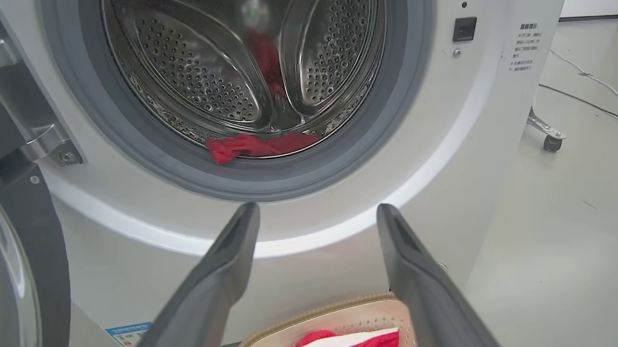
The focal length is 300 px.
Q: closest to cam between the point at x=98, y=302 and the point at x=617, y=165?
A: The point at x=98, y=302 sits closer.
Q: Which is closest to the camera between the point at x=475, y=32 and the point at x=380, y=319?
A: That's the point at x=475, y=32.
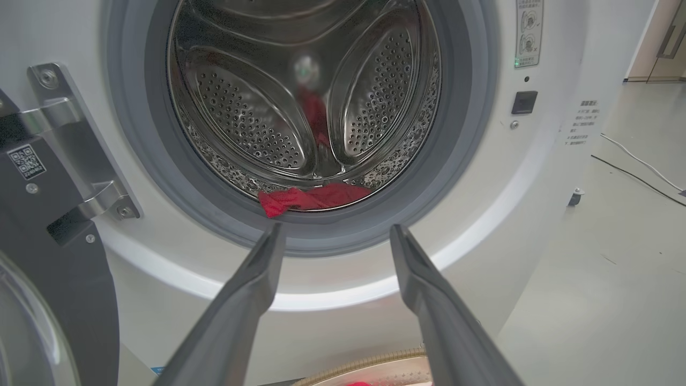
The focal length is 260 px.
Q: closest to cam between the point at x=550, y=183 and the point at x=609, y=276?
A: The point at x=550, y=183 sits closer.
Q: Which is closest to the camera between the point at x=387, y=13 and the point at x=138, y=217?
A: That's the point at x=138, y=217.
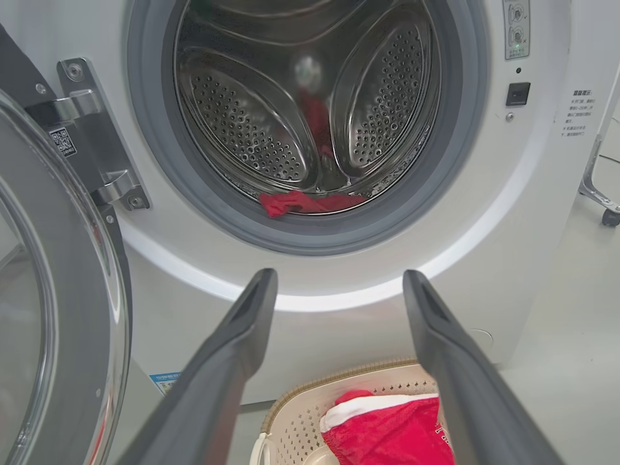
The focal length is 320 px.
Q: closest to cam between the point at x=360, y=408 and the point at x=39, y=52?
A: The point at x=39, y=52 sits closer.
Q: Which is closest to the camera between the point at x=42, y=358 and the point at x=155, y=248?
A: That's the point at x=42, y=358.
